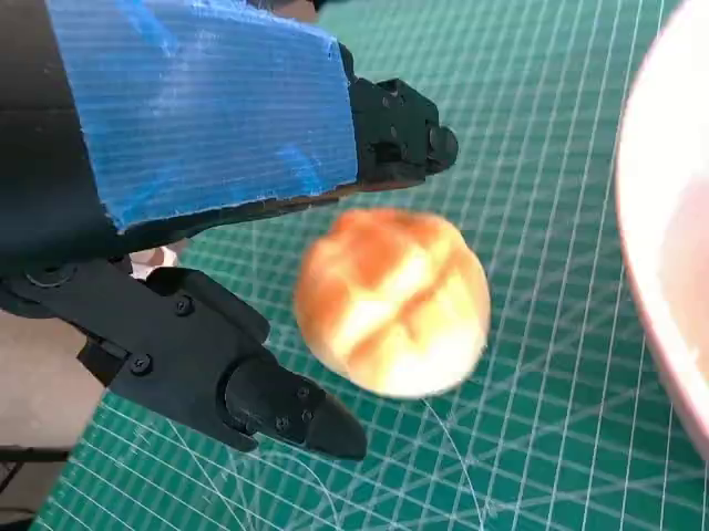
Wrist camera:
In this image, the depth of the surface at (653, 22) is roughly 0.22 m.
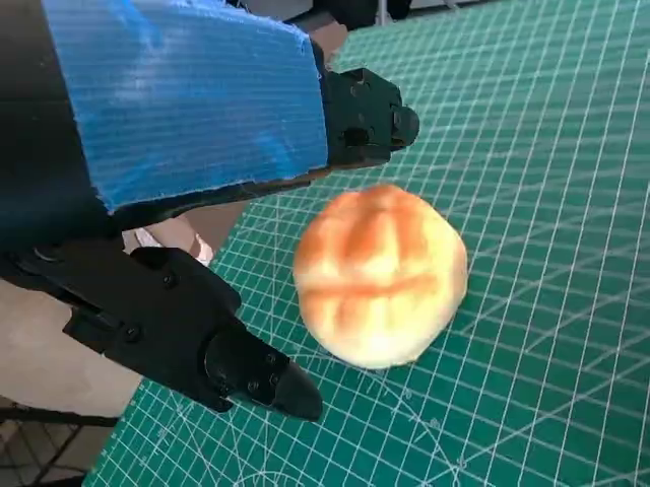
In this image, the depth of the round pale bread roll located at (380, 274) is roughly 0.15 m.
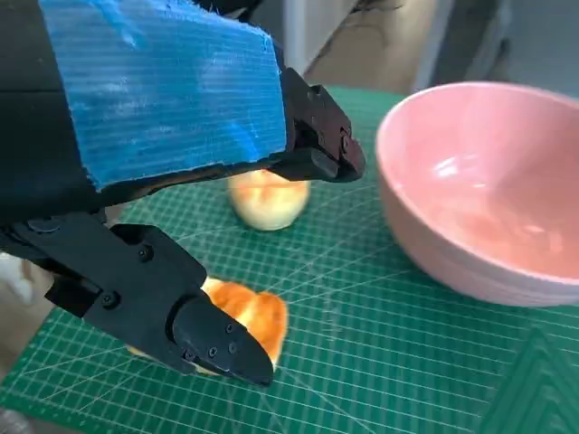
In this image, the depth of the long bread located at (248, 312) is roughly 0.22 m.
